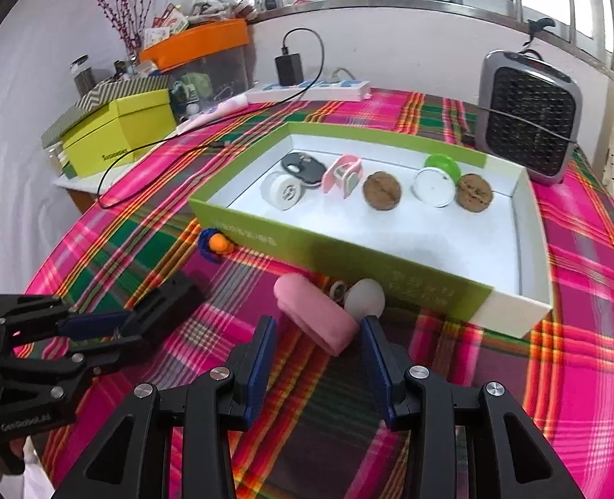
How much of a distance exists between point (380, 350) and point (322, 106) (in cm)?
40.9

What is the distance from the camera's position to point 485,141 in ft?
0.69

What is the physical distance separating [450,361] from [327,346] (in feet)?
0.21

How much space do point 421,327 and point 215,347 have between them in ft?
0.38

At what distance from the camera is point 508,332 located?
109 mm

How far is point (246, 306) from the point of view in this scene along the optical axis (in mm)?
154

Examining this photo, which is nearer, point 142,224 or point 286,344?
point 286,344

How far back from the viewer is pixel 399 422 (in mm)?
63

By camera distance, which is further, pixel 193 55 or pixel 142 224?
pixel 193 55

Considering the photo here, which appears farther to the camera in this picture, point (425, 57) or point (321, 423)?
point (425, 57)

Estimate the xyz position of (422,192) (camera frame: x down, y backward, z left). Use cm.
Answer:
(-4.4, -18.5, -8.9)

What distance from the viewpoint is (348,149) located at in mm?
247

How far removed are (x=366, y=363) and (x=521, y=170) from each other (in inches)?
8.15

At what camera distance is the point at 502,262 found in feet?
0.47

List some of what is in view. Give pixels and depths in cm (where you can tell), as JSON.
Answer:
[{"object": "grey fan heater", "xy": [529, 116]}, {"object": "pink clip", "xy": [316, 318], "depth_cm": 11.9}, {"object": "green box", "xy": [318, 248], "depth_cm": 14.1}, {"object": "white round case", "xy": [433, 188], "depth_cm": 17.7}, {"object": "yellow-green box", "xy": [118, 135], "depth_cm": 35.0}]

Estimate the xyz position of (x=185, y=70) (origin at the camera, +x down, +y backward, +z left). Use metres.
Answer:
(-0.421, -0.465, 0.288)

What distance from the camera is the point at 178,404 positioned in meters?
0.07

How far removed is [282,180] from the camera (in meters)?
0.19
